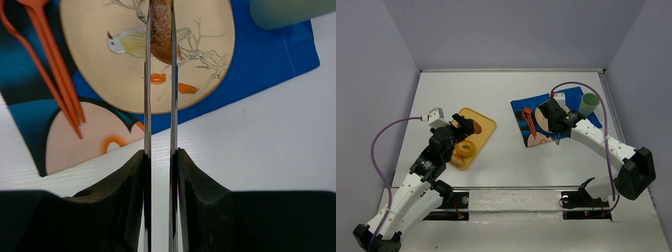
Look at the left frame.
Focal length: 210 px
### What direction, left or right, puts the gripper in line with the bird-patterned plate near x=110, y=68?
left

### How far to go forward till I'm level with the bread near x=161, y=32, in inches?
2.6 inches

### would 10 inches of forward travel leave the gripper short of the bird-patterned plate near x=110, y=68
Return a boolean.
false

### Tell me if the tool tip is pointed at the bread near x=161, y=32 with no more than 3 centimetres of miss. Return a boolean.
false

